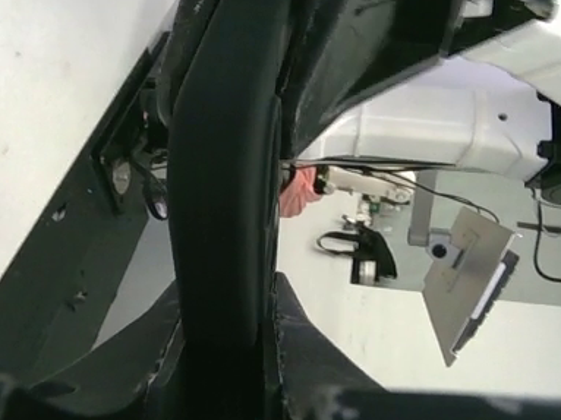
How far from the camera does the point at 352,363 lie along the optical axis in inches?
3.42

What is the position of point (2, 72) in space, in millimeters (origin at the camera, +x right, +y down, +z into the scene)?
(-158, -78, 317)

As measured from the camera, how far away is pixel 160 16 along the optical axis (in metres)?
0.545

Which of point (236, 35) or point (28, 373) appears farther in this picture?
point (28, 373)

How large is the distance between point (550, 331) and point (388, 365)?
2.735ft

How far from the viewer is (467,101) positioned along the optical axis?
0.454m

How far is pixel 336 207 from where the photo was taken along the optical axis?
3140 millimetres

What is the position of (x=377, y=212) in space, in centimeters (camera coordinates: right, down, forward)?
(51.9, 1.7, 314.5)

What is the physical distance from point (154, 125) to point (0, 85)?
0.184 metres

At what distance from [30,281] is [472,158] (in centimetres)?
33.9

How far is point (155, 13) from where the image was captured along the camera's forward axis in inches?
20.96

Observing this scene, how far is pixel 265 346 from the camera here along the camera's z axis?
0.305ft

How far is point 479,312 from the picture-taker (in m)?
0.744

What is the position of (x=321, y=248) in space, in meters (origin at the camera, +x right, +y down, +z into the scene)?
(0.208, 0.196, 2.982)

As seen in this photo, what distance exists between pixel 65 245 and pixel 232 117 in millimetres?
360

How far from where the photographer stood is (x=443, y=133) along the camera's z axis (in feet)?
1.476

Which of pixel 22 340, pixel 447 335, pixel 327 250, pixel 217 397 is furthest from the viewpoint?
pixel 327 250

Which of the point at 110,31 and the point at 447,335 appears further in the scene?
the point at 447,335

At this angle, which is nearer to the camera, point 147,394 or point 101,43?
point 147,394

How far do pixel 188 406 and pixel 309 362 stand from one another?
0.94 inches

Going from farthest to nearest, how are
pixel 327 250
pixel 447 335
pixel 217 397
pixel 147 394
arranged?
pixel 327 250, pixel 447 335, pixel 217 397, pixel 147 394

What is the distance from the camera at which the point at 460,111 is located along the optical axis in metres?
0.451
